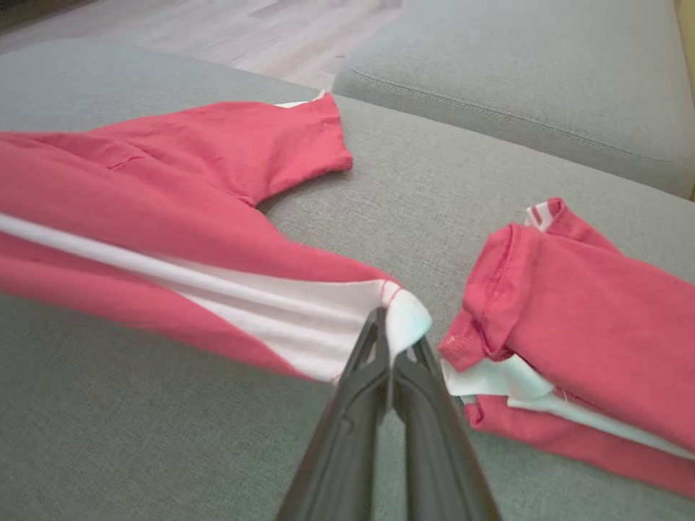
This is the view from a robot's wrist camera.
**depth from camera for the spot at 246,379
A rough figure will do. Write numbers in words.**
Eight inches.

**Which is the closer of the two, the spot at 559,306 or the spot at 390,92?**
The spot at 559,306.

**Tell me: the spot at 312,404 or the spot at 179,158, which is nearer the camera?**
The spot at 312,404.

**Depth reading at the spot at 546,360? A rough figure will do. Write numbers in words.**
Six inches.

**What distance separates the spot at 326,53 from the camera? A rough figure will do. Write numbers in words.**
Fifty-five inches.

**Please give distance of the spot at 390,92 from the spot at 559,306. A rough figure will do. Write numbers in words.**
Eighteen inches.

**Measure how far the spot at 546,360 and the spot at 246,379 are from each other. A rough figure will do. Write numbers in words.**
Six inches.

